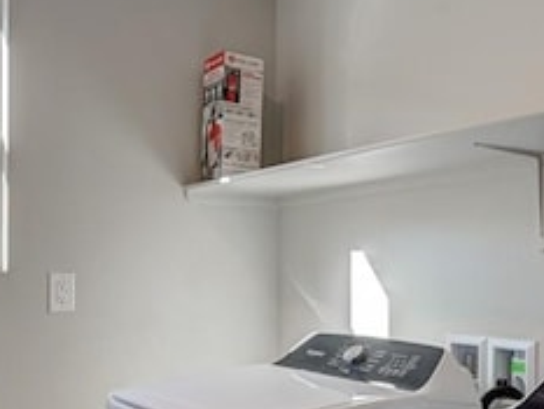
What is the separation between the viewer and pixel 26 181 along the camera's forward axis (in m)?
2.12

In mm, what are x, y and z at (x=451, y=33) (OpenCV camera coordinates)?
(500, -463, 1938)

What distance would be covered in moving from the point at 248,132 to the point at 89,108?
515mm

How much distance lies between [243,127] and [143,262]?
56cm

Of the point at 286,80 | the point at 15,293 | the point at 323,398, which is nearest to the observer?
the point at 323,398

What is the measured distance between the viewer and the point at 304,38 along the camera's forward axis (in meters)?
2.52

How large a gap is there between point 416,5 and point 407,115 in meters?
0.31

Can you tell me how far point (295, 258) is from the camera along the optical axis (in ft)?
8.15

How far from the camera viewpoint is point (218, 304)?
2430mm

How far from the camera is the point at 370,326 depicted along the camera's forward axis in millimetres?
2113

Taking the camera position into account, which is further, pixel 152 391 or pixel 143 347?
pixel 143 347

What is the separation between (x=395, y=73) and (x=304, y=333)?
36.8 inches

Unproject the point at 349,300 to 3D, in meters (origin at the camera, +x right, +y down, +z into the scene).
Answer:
(0.25, 0.32, 2.21)

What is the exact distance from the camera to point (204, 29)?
99.0 inches

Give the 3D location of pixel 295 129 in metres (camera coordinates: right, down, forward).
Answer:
(0.09, -0.26, 2.53)

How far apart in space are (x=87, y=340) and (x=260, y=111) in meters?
0.95

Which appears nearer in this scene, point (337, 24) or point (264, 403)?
point (264, 403)

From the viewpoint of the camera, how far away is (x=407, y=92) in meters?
2.07

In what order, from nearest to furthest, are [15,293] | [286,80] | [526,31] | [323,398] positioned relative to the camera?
[323,398] < [526,31] < [15,293] < [286,80]

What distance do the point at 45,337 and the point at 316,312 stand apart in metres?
0.88

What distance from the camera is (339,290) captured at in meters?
2.25

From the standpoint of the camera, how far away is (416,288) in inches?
76.8
